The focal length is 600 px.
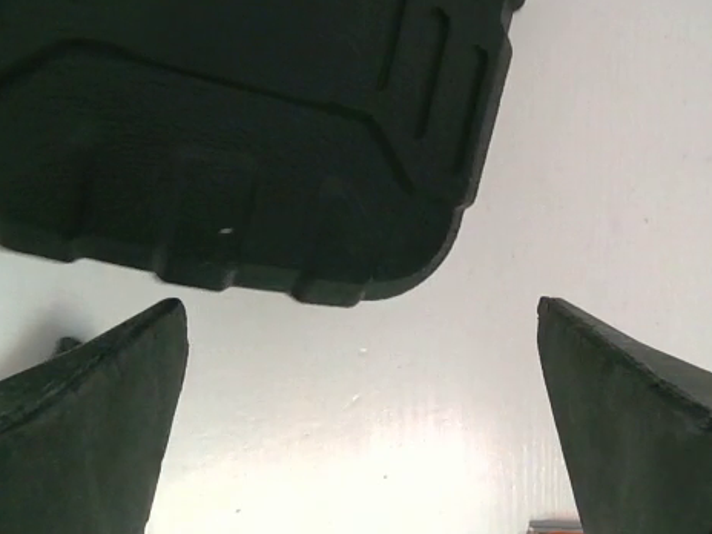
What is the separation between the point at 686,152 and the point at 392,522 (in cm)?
20.0

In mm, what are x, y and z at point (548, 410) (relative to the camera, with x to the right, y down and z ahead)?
(84, 62, 260)

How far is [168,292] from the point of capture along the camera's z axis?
194mm

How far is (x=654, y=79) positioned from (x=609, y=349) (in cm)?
17.6

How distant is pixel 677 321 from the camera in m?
0.273

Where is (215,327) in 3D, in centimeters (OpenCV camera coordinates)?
(-4.7, 2.0, 20.2)

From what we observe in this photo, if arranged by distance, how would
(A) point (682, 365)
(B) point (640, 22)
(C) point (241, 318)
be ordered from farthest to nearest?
(B) point (640, 22), (C) point (241, 318), (A) point (682, 365)

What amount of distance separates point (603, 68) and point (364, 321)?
136 millimetres

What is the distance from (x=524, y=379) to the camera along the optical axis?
251 millimetres

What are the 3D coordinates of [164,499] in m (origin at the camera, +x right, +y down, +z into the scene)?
(-0.066, 0.081, 0.211)

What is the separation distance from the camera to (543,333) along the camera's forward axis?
0.146 m

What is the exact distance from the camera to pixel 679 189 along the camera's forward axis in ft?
0.836

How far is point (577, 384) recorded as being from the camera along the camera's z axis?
0.122 m

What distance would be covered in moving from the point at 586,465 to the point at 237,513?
0.146 m

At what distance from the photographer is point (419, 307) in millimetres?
226

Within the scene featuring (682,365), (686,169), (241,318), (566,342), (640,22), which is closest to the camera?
(682,365)

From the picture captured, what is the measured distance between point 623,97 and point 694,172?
0.175 feet

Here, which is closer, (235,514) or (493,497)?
(235,514)

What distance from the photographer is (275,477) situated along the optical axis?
224mm

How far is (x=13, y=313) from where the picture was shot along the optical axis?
18.1cm

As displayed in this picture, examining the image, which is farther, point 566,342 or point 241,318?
point 241,318

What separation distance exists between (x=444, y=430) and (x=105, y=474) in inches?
6.37

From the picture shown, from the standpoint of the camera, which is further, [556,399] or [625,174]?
[625,174]
